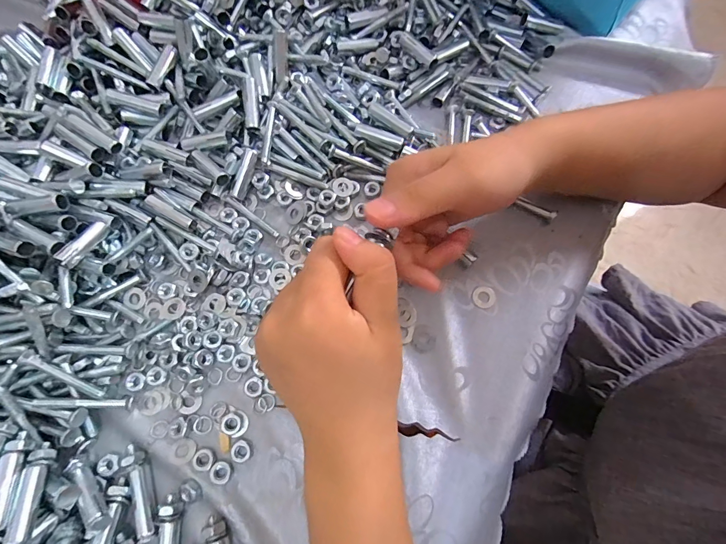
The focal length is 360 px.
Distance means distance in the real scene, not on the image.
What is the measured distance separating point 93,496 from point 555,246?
0.35 m

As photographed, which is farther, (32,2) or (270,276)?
(32,2)

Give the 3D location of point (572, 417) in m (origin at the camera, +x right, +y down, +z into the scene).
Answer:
(0.211, 0.147, 0.365)

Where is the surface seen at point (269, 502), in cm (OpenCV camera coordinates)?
(-5.9, 14.6, 23.0)

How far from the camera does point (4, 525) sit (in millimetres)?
196

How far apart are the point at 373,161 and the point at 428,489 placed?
0.24m

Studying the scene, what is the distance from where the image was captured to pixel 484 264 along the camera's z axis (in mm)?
275

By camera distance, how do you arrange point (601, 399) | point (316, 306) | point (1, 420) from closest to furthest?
1. point (316, 306)
2. point (1, 420)
3. point (601, 399)

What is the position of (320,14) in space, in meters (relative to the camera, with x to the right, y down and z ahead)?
(-0.038, -0.232, 0.327)

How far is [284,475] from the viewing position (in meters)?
0.23

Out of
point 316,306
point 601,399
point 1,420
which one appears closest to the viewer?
point 316,306

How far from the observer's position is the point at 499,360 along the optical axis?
0.25 meters

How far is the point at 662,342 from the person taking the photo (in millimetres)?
378

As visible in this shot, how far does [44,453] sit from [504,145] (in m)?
0.33

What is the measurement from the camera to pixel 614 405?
1.081ft

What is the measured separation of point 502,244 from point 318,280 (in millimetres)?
175

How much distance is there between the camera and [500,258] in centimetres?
27.7

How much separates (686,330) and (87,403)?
542mm

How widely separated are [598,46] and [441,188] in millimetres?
275

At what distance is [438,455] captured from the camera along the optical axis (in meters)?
0.23

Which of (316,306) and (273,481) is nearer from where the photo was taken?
(316,306)

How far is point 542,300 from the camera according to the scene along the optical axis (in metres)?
0.27
